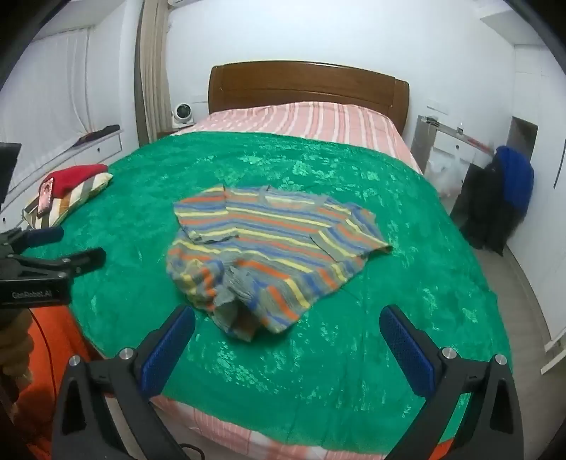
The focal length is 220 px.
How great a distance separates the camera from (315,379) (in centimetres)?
23.2

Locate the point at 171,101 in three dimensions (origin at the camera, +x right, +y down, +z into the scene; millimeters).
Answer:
(-1336, -1633, 1886)

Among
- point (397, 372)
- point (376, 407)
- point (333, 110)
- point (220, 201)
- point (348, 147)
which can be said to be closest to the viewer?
point (376, 407)

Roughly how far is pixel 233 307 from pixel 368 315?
0.659 ft

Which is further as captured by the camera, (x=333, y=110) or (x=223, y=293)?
(x=333, y=110)

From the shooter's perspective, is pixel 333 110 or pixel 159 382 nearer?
pixel 159 382

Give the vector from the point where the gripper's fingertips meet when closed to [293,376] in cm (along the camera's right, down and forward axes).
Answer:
(0.8, 12.9, 10.5)

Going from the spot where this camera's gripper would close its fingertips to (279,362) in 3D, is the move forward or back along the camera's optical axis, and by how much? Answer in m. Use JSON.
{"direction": "forward", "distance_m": 0.118}

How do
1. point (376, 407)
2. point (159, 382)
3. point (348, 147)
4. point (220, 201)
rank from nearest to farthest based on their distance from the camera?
point (159, 382) < point (376, 407) < point (220, 201) < point (348, 147)

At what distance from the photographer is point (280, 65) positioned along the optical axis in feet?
4.731

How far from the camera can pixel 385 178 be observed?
0.717 meters

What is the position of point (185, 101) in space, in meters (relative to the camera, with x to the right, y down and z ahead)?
(-1.125, -1.566, 1.862)

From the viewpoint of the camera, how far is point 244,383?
0.731 feet

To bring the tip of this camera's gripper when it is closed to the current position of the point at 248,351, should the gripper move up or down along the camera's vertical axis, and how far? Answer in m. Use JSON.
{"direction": "down", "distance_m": 0.105}

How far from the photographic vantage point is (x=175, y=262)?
1.133 feet

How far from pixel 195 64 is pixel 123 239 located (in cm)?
227.9

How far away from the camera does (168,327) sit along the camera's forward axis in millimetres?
85

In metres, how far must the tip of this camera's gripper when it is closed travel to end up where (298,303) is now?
0.186

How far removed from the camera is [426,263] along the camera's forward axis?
15.46 inches

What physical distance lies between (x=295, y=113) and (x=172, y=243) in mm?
1464

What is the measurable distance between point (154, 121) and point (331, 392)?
2698 millimetres

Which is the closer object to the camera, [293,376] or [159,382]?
[159,382]

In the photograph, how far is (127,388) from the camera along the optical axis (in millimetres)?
46

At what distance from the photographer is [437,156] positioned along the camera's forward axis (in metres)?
1.281

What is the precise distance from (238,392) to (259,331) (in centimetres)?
9.3

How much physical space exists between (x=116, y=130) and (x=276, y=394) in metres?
2.621

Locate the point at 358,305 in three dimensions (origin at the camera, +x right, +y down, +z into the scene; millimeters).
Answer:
(112, 99, 320)
